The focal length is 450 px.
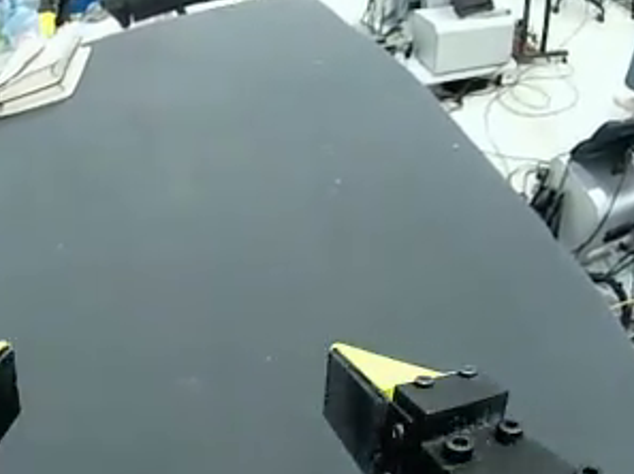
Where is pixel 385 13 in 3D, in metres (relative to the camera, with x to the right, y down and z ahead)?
(0.432, -1.145, 2.196)

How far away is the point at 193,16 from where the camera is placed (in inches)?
29.38

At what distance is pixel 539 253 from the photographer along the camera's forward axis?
339mm

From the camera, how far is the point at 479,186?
1.288 feet

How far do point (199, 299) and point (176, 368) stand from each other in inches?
2.27

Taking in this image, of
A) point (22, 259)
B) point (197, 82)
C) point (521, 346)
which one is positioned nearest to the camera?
point (521, 346)

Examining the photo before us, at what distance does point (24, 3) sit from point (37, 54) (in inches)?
144.96

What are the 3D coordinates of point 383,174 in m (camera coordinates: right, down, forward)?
(0.062, -0.055, 0.410)

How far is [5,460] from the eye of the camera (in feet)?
0.731

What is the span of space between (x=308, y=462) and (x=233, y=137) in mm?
332

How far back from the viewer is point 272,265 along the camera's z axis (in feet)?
1.124

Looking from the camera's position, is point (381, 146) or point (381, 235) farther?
point (381, 146)

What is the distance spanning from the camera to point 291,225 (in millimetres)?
372

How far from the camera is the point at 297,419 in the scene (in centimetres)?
26.0

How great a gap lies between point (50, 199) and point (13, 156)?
0.443 ft

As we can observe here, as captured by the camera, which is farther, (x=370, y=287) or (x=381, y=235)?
(x=381, y=235)

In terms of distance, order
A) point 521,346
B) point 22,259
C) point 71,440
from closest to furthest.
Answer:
1. point 71,440
2. point 521,346
3. point 22,259

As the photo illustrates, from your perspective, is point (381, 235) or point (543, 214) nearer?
point (381, 235)

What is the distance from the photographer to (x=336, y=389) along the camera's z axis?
0.109 metres

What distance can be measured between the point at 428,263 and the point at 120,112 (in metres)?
0.415

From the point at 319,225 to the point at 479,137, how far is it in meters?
1.590

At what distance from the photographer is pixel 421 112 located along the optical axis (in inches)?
18.75

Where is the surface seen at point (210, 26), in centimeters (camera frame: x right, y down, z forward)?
(-16.6, -35.8, 69.6)
